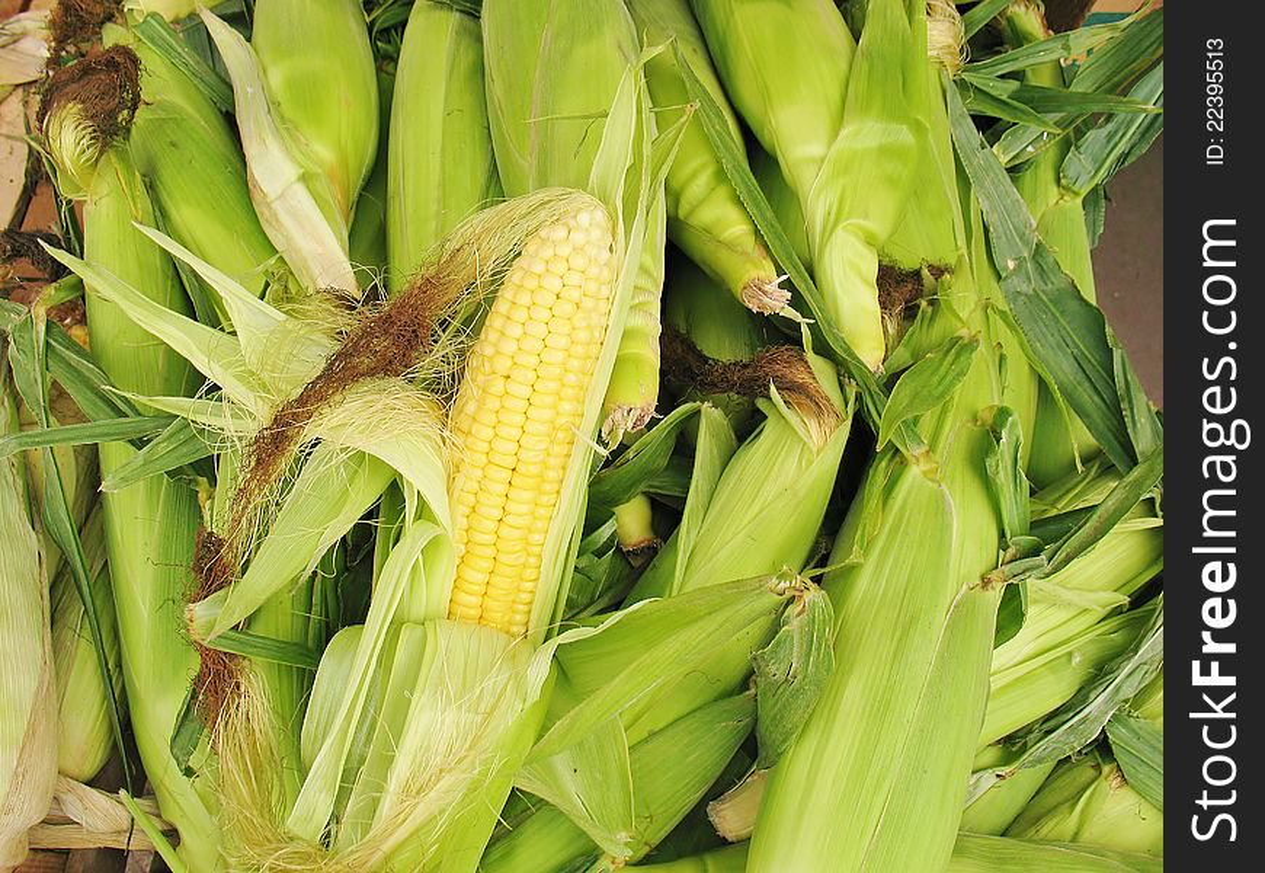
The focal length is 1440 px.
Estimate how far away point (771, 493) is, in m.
0.512
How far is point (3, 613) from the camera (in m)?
0.559
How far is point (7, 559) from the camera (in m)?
0.571
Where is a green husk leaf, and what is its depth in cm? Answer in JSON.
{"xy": [1044, 297], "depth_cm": 55.5}
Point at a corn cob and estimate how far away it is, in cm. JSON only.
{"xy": [525, 418], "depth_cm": 46.2}
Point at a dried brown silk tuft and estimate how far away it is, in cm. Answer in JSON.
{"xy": [752, 376], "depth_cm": 53.0}
